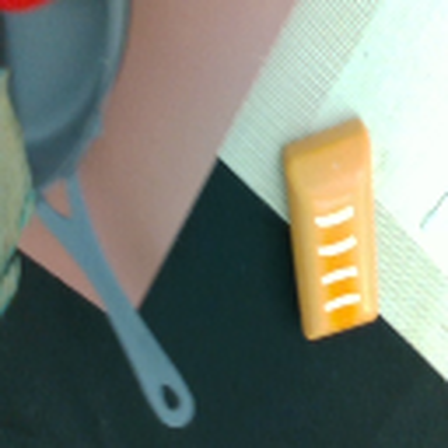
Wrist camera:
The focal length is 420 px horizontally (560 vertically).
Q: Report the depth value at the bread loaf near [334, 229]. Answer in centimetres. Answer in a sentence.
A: Looking through the camera, the bread loaf near [334, 229] is about 25 cm away.
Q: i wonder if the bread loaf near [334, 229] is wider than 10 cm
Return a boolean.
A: false
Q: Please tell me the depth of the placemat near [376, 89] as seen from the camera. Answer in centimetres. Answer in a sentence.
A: The camera is separated from the placemat near [376, 89] by 25 cm.
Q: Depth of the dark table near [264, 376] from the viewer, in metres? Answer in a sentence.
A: The distance from the camera to the dark table near [264, 376] is 0.31 m.
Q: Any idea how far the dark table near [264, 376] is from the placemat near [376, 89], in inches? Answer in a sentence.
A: The vector from the dark table near [264, 376] to the placemat near [376, 89] has a length of 7 in.
